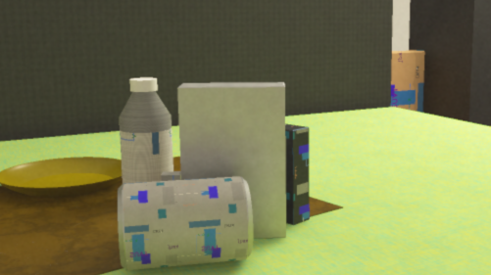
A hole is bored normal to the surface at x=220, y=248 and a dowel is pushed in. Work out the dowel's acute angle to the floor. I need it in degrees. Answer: Approx. 23 deg
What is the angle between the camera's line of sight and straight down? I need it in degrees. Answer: Approx. 79 deg
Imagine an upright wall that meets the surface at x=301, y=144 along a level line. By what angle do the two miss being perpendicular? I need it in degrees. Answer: Approx. 90 deg
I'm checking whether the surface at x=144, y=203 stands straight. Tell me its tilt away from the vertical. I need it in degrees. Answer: Approx. 47 deg
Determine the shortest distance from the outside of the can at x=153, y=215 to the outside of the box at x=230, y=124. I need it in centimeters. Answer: Approx. 1.2 cm
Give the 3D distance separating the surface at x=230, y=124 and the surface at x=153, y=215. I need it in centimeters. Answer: Approx. 12.6 cm
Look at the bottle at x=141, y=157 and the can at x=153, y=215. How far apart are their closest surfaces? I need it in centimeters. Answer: Approx. 14.7 cm
